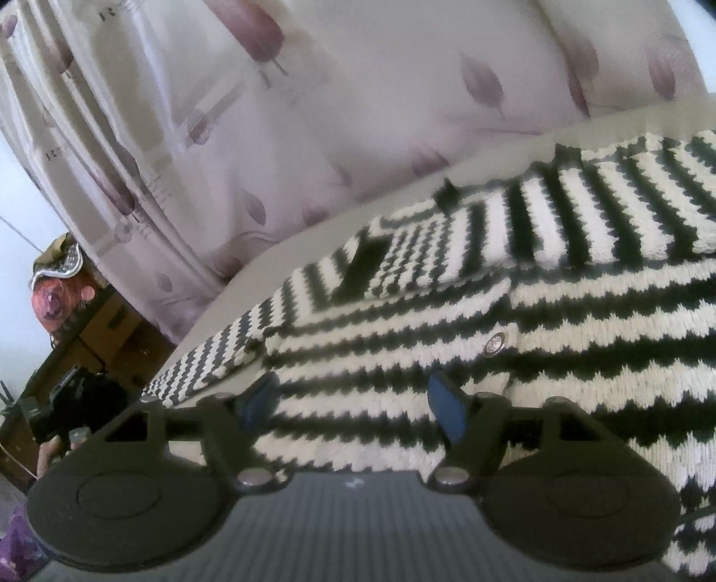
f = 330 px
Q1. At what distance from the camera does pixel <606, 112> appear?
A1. 32.2 cm, roughly.

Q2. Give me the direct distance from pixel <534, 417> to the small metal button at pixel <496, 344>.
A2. approx 9.6 cm

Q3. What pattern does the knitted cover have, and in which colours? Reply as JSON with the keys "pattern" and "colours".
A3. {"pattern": "stripes", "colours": ["black", "white"]}

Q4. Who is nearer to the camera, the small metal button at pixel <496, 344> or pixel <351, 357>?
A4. The small metal button at pixel <496, 344> is nearer.

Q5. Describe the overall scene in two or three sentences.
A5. A couch-like piece of furniture draped in knitted covers fills most of the view, with a long curtain hanging behind it. Off to the left is a brown wooden piece of furniture with assorted items on and around it. The dark gripper of the camera's own device shows along the bottom edge.

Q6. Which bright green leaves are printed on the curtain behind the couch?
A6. None are green; the printed shapes are pinkish-purple.

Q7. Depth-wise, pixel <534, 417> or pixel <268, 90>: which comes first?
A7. Pretty sure it's pixel <534, 417>.

